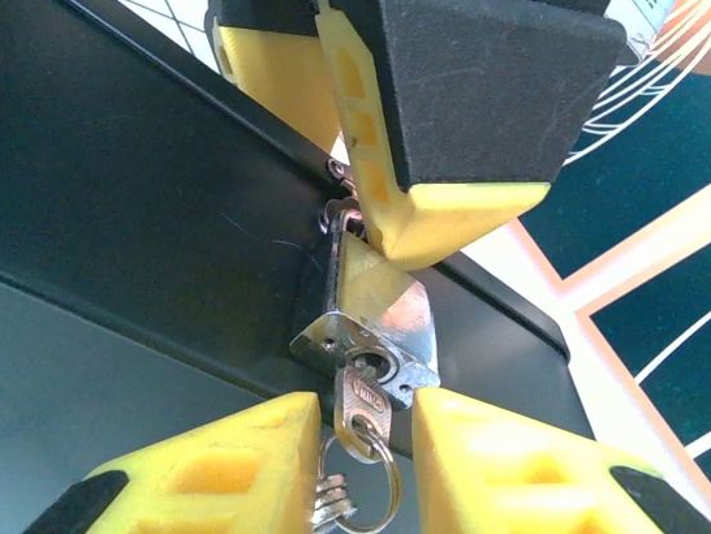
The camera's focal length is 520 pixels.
(1) How far does the hand have to reach forward to get level with the padlock @ (378, 306)? (in millimetres)
Solution: 20 mm.
(2) alignment move for the padlock @ (378, 306)? (in millimetres)
Solution: Right: 3 mm, then up: 10 mm.
(3) What move in the gripper's own frame would carry the fingertips to the key @ (354, 397)? (in millimetres)
Solution: Left: 1 mm, then up: 1 mm, then forward: 4 mm.
